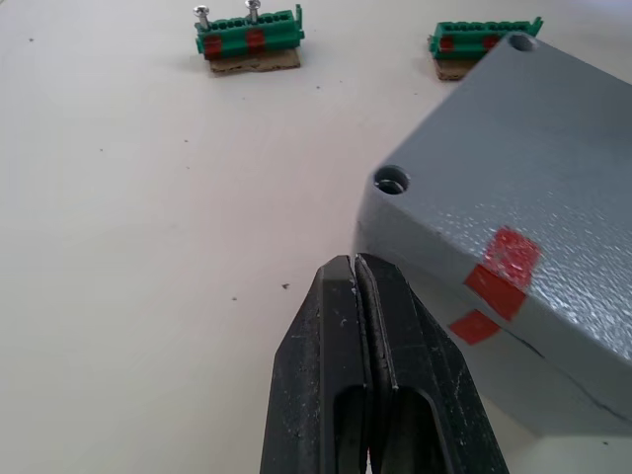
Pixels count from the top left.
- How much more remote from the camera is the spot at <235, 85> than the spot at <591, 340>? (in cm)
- About 10.8 centimeters.
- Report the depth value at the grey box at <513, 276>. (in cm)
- Depth: 7.2 centimeters.
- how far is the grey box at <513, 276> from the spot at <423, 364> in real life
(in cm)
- They're about 2.6 centimeters apart.
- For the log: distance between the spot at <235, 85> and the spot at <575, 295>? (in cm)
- About 15.6 centimeters apart.
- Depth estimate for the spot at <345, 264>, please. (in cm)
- It's 9.0 centimeters away.
